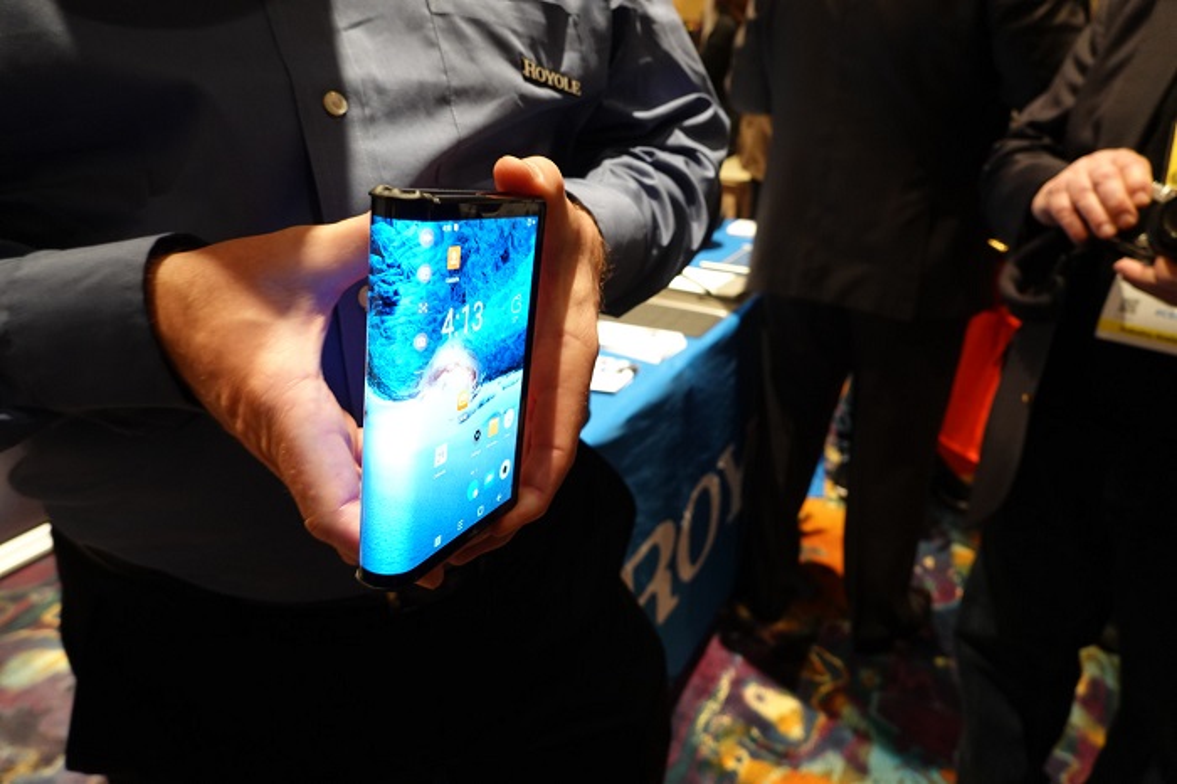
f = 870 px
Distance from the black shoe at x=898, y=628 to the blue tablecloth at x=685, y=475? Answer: Straight line: 75 cm.
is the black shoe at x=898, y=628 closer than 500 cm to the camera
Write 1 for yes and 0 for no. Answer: 1
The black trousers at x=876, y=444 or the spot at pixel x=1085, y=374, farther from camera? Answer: The more distant is the black trousers at x=876, y=444.
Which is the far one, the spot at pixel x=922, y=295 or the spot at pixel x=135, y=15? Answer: The spot at pixel x=922, y=295.
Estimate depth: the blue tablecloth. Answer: Estimated at 158 cm.
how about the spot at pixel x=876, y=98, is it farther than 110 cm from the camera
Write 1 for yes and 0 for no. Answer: 1
